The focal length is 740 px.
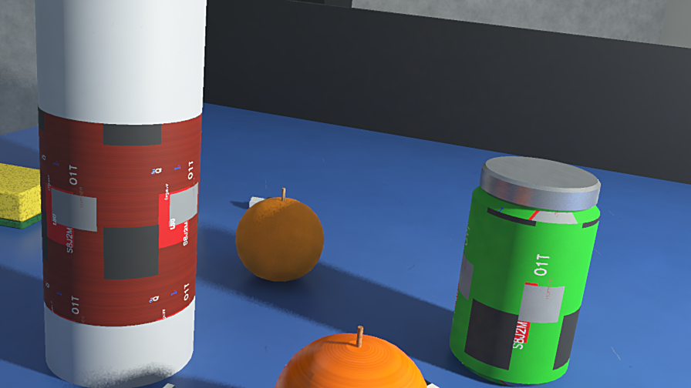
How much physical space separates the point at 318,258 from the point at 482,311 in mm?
158

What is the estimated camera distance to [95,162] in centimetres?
38.0

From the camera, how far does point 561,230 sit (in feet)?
1.405

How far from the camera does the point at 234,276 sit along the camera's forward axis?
58.1cm

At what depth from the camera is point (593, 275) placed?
2.147ft

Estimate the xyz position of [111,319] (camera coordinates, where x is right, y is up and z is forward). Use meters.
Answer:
(-0.129, -0.070, 0.408)

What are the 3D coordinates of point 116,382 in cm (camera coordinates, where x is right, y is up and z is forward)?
(-13.0, -10.7, 42.0)

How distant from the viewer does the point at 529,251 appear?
0.433 meters

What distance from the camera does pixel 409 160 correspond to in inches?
38.53

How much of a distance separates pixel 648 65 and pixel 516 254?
2.146 feet

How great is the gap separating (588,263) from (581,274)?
1.1cm

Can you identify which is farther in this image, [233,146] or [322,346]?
[233,146]

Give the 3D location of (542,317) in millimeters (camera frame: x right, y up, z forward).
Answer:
(119, -74, 445)

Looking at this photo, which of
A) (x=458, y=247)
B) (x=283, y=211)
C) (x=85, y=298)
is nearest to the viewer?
(x=85, y=298)

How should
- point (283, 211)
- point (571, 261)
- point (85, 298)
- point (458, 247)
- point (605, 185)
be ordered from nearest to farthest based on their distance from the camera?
1. point (85, 298)
2. point (571, 261)
3. point (283, 211)
4. point (458, 247)
5. point (605, 185)

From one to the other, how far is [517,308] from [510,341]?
2.3 centimetres

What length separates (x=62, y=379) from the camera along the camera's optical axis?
42.6cm

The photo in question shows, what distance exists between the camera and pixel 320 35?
1113 mm

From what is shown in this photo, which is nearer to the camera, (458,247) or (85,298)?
(85,298)

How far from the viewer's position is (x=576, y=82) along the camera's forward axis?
39.91 inches

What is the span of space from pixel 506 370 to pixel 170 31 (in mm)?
281

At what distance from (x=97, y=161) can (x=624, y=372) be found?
1.187 feet
